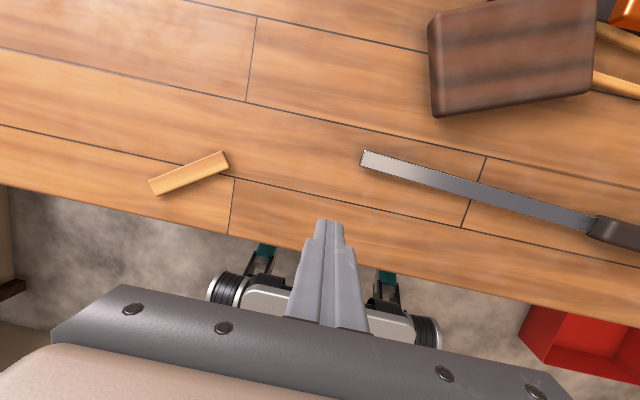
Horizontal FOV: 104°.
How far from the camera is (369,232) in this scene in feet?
1.289

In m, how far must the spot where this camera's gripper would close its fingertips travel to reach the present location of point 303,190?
0.185

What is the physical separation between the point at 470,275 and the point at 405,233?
0.127 meters

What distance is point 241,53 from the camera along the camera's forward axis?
0.345 meters

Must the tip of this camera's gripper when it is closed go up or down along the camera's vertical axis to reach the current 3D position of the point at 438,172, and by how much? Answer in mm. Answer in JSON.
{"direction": "up", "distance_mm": 66}

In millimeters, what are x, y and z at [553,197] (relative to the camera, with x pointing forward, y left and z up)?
(365, -338, 4)

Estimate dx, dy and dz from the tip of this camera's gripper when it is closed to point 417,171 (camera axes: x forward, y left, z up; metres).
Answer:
(0.148, -0.130, 0.068)

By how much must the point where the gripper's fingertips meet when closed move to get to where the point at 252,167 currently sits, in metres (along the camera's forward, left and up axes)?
(0.174, 0.108, 0.077)

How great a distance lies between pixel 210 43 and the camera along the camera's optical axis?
1.129 ft

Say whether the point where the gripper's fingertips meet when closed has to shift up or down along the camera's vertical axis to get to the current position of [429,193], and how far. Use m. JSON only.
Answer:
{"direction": "up", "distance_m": 0.037}

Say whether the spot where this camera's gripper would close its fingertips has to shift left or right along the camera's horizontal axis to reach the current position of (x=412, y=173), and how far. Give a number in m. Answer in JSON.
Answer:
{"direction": "right", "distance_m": 0.124}

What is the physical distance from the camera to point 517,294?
1.321 feet

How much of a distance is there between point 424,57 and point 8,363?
2109 millimetres

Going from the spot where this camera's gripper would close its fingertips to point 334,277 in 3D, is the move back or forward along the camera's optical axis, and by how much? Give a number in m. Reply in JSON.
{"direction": "back", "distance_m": 0.085}

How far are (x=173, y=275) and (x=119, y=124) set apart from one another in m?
1.135

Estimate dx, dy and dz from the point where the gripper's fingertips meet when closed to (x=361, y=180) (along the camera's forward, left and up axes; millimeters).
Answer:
(169, -55, 57)

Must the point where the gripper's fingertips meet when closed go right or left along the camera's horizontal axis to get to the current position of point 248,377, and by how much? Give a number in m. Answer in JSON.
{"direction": "left", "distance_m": 0.022}

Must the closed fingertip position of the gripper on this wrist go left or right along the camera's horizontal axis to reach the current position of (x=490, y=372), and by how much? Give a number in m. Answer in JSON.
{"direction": "right", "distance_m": 0.040}

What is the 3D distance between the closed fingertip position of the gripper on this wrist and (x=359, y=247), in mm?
207

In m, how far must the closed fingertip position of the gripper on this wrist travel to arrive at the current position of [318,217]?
0.186
